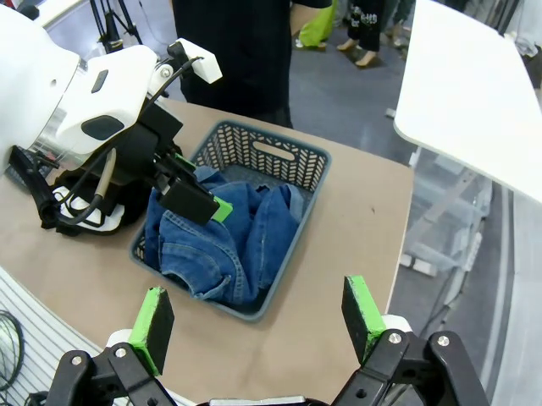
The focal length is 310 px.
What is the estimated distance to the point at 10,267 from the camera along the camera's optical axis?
20.82 inches

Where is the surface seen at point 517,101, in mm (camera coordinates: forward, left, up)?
(834, -928, 414)

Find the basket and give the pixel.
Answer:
(279,156)

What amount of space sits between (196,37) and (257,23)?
0.572 feet

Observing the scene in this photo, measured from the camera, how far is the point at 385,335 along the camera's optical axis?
9.4cm

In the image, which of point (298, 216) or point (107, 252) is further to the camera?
point (107, 252)

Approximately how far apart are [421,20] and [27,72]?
1434 mm

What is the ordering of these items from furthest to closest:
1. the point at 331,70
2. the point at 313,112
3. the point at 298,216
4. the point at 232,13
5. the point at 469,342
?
the point at 331,70 → the point at 313,112 → the point at 469,342 → the point at 232,13 → the point at 298,216

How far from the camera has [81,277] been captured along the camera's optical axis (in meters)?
0.529

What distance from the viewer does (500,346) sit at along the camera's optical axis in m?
1.171

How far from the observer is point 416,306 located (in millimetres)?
1378

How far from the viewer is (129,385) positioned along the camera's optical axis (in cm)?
7.8

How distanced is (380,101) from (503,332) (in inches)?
66.63

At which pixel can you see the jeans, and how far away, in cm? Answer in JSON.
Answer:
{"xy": [221, 236], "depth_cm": 41.8}

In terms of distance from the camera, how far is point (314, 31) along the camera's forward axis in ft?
6.969

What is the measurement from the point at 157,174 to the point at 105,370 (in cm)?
21.3

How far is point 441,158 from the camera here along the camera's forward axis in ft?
5.557

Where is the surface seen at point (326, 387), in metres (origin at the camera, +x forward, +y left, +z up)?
(0.442, -0.091, -0.289)
